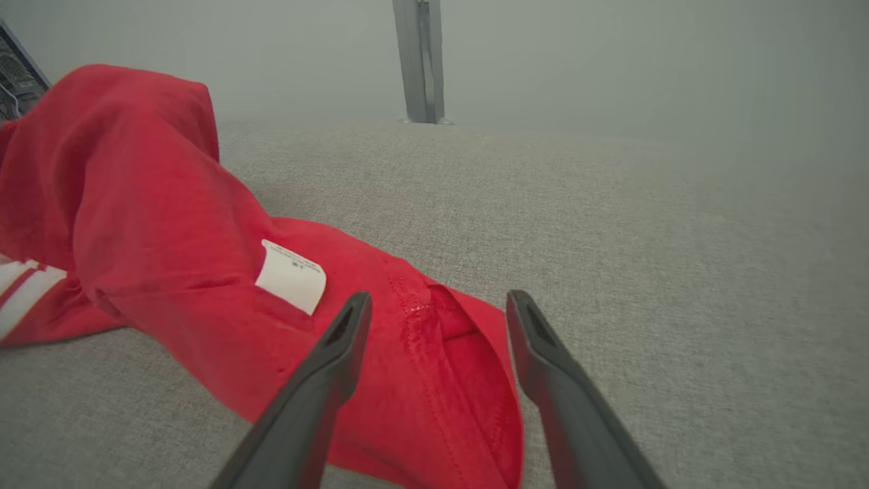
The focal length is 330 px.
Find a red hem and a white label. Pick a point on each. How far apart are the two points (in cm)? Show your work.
Red hem: at (461, 367), depth ≈ 14.6 cm
White label: at (291, 276), depth ≈ 12.5 cm
Difference in the image plane ≈ 7.7 cm
Depth difference = 14.6 - 12.5 = 2.1 cm
Distance = √(difference in the image plane² + depth difference²) = √(7.7² + 2.1²) = 8.0 cm
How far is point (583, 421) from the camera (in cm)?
6.6
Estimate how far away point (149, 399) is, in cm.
14.9
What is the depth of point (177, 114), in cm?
15.0
